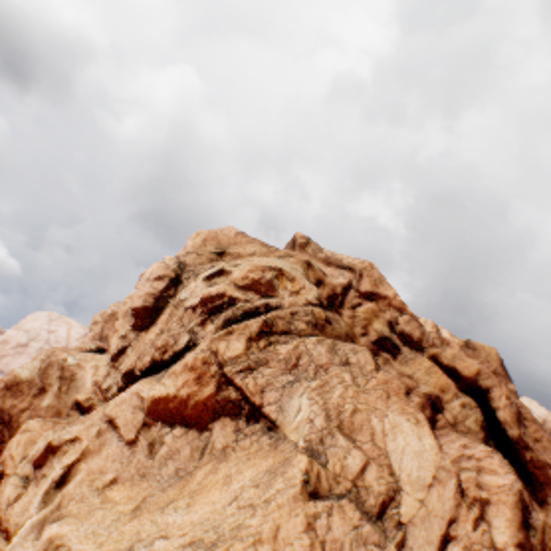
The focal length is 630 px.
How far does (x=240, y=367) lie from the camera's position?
31.4 meters

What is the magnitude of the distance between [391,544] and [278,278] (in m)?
14.7

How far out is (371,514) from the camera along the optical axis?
28.4 meters

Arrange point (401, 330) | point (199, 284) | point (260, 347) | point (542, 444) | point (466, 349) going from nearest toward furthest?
point (260, 347) → point (199, 284) → point (401, 330) → point (542, 444) → point (466, 349)

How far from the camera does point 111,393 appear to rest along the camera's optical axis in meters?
34.6

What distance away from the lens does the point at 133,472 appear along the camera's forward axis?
1145 inches

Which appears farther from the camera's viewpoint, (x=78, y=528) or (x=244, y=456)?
(x=244, y=456)

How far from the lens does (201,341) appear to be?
107ft

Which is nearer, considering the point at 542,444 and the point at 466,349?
the point at 542,444

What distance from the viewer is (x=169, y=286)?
3519 centimetres

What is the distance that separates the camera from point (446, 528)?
3006cm

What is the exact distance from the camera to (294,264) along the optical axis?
126 ft

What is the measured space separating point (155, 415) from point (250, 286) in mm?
8553

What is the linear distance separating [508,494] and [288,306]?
15284 mm

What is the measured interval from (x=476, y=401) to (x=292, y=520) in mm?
18292

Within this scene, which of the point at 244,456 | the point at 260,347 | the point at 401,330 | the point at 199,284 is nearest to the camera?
the point at 244,456

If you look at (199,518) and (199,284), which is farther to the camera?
(199,284)

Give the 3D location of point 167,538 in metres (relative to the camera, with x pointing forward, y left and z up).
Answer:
(26.04, 4.45, -10.96)

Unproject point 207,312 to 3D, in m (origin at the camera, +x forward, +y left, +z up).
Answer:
(33.09, 3.58, -2.10)

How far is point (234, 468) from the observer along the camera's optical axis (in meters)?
28.7

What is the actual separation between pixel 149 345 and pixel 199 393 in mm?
4562

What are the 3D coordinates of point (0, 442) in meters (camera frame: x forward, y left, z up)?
(47.40, 20.62, -12.85)

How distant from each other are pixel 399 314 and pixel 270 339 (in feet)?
34.7
